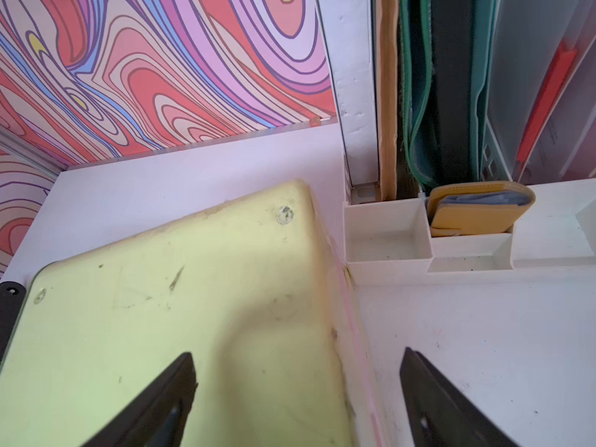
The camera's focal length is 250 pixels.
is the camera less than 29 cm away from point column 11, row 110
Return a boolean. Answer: False
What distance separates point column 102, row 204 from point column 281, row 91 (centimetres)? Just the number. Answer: 46.7
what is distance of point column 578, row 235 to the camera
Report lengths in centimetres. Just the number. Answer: 26.5
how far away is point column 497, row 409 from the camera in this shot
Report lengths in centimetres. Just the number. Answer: 24.1
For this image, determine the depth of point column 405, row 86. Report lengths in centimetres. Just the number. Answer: 17.0
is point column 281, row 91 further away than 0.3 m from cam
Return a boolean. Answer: True
